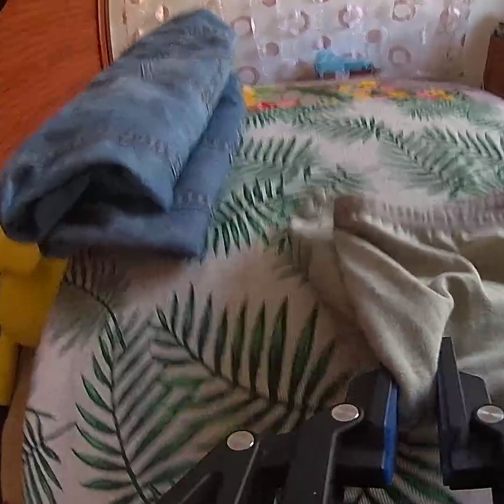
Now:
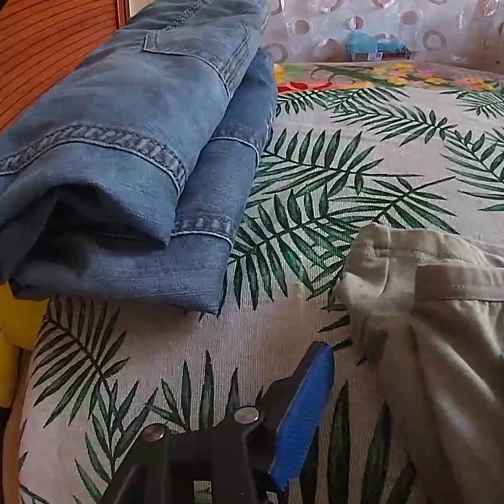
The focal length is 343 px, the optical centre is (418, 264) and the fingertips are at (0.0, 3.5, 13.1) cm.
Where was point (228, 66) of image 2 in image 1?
[207, 90]
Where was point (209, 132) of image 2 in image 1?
[196, 139]
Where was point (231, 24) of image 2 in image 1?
[208, 56]
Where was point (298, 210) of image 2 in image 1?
[260, 193]
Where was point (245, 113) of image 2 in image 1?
[221, 126]
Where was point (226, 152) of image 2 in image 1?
[208, 154]
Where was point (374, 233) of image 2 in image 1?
[314, 192]
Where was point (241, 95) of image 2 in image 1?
[218, 113]
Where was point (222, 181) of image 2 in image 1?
[205, 174]
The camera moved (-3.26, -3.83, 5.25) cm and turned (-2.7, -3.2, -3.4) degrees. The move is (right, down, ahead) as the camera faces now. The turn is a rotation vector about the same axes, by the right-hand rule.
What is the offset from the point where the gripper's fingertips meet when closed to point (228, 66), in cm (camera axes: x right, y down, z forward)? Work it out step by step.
In image 1: (207, 90)
Lens distortion: too large to triangulate
Estimated depth ≈ 15.1 cm
Right of the camera ≈ -11.0 cm
Down from the camera ≈ -11.5 cm
Offset = (right, down, depth) − fingertips = (-11.0, -11.5, 15.1) − (0.0, 3.5, 13.1) = (-11.0, -15.0, 2.0) cm
Between the fingers? no
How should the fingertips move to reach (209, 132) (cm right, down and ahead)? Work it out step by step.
In image 1: (196, 139)
Lens distortion: too large to triangulate
Estimated depth ≈ 14.0 cm
Right of the camera ≈ -10.6 cm
Down from the camera ≈ -6.6 cm
Offset = (right, down, depth) − fingertips = (-10.6, -6.6, 14.0) − (0.0, 3.5, 13.1) = (-10.6, -10.1, 0.9) cm
Between the fingers? no
